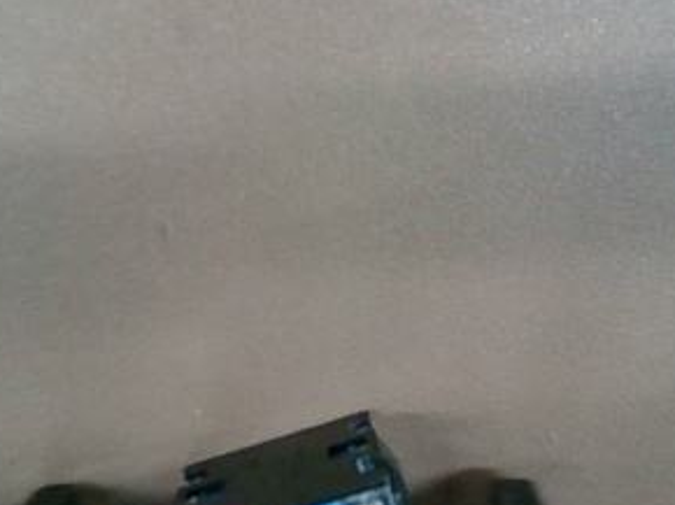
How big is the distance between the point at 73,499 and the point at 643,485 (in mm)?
96

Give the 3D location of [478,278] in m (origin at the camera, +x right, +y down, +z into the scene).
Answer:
(0.023, 0.004, 0.148)

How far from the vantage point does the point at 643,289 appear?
0.151 metres

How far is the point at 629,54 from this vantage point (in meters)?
0.143

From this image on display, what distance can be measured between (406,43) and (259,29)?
0.023 m

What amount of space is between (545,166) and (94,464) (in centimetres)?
8.7

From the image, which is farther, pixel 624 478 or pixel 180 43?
pixel 624 478

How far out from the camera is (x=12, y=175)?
0.138m

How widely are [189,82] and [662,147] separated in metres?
0.077

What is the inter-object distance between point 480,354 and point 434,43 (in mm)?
52

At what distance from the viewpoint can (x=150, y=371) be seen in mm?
146

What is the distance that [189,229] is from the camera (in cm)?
14.2

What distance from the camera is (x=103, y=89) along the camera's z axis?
5.38 inches

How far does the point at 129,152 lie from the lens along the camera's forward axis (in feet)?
0.456

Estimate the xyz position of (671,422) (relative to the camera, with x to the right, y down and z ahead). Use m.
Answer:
(0.057, 0.029, 0.156)

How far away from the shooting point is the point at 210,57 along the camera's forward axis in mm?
137

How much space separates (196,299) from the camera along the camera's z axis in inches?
5.69

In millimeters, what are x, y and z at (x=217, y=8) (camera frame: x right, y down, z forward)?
(-18, -38, 136)
